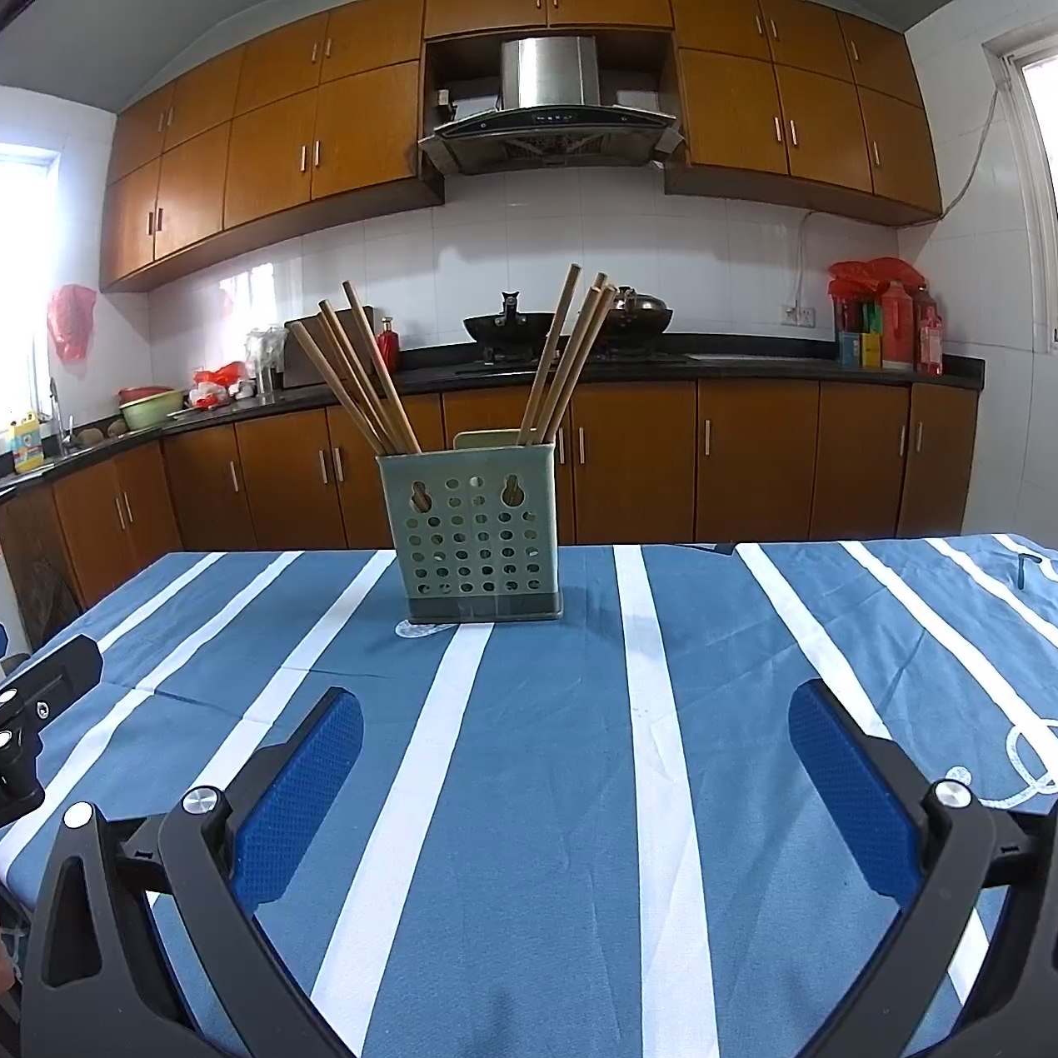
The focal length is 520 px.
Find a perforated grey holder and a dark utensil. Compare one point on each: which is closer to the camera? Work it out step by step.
Perforated grey holder: pixel (474, 551), depth ≈ 39.3 cm
Dark utensil: pixel (511, 332), depth ≈ 155.9 cm
Depths: 39.3 < 155.9
Closer: perforated grey holder
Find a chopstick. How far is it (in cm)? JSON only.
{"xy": [547, 359], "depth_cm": 31.7}
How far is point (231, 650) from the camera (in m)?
0.36
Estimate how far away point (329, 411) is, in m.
1.44
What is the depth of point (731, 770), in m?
0.25
